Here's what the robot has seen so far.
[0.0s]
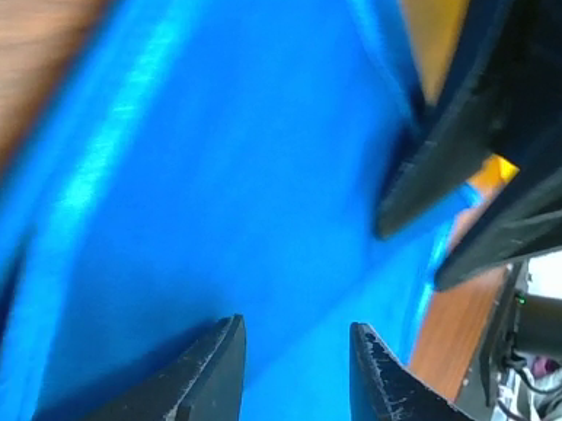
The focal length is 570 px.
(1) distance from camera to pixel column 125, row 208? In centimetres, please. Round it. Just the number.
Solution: 13
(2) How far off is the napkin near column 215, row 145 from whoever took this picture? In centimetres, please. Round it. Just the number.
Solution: 15
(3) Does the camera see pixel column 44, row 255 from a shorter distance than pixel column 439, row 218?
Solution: yes
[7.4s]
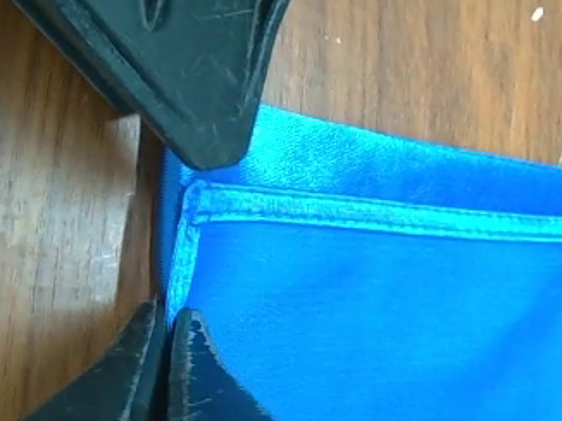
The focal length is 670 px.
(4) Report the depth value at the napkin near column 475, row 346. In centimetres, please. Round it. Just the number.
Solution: 19
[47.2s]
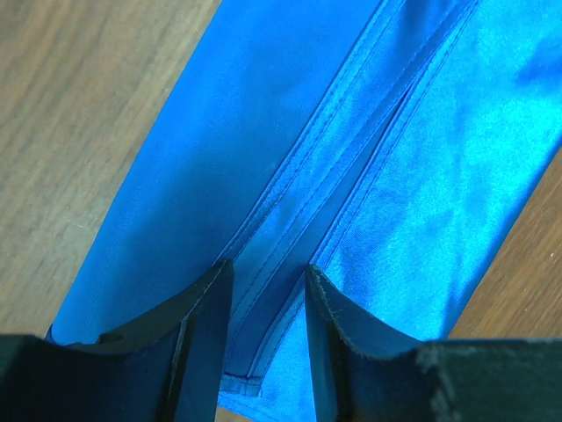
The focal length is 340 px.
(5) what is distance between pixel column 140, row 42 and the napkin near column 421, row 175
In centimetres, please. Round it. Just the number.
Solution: 14
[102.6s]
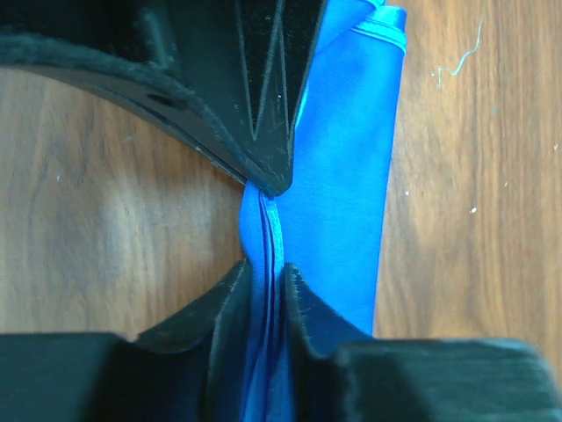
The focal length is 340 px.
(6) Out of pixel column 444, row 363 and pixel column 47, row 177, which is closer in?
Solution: pixel column 444, row 363
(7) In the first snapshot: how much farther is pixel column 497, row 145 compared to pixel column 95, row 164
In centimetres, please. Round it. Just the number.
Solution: 14
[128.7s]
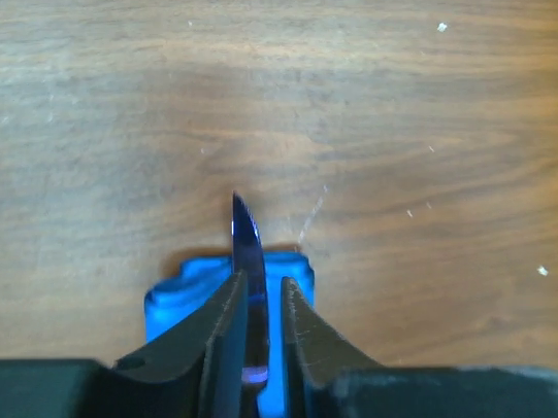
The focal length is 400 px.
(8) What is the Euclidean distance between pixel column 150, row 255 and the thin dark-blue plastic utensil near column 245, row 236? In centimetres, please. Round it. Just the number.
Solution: 5
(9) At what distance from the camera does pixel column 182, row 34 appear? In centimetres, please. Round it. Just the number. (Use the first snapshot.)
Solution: 13
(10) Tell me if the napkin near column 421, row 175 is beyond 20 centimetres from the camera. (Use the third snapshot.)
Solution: no
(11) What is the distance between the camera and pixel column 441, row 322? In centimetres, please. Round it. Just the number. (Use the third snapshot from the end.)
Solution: 18
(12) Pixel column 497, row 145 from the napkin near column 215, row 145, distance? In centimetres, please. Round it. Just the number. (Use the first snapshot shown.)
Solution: 16
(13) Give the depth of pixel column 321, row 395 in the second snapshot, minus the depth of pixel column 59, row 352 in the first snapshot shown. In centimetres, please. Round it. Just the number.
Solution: 6
